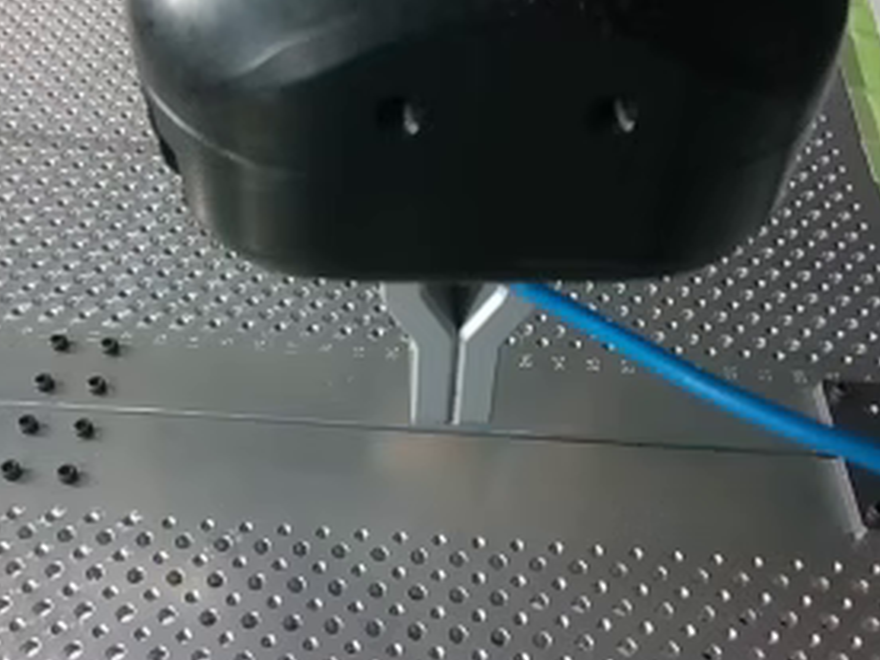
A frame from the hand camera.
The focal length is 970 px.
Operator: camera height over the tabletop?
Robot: ~439mm.
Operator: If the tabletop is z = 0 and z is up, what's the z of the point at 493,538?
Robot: ~0mm.
